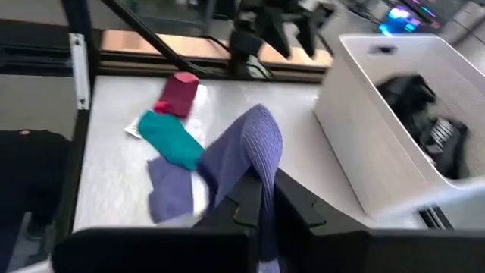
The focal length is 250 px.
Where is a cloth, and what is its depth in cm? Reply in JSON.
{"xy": [161, 128], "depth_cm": 52.0}
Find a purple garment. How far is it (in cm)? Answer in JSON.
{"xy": [170, 199], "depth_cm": 44.7}
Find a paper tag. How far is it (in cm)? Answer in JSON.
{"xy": [132, 129], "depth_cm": 51.3}
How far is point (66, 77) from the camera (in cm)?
54.9
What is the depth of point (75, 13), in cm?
45.8
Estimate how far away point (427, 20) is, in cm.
248.5
